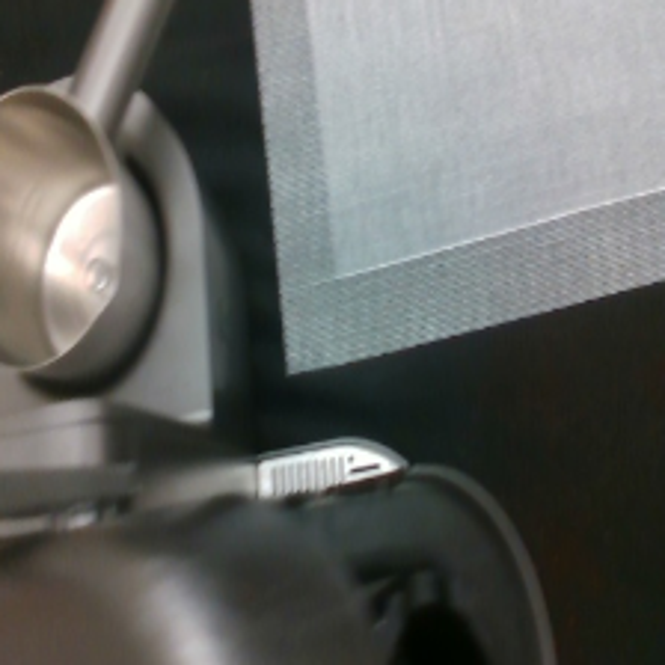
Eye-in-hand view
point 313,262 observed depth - 52.7 centimetres
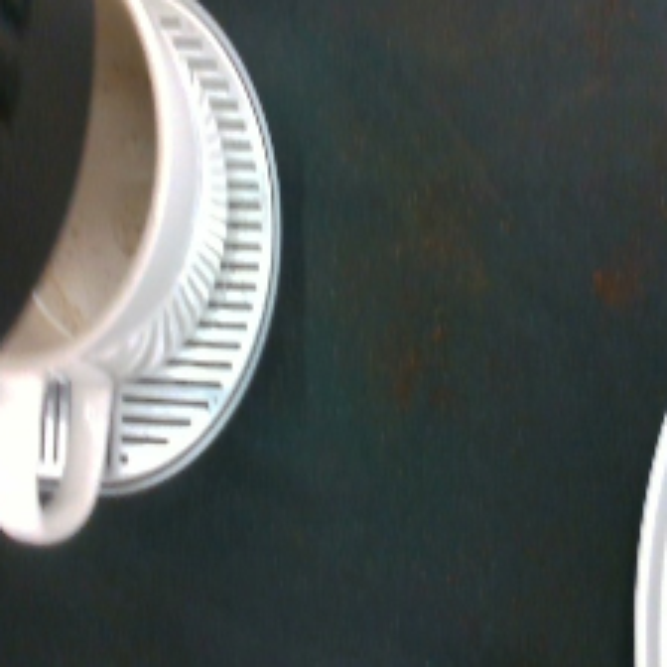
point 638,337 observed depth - 33.6 centimetres
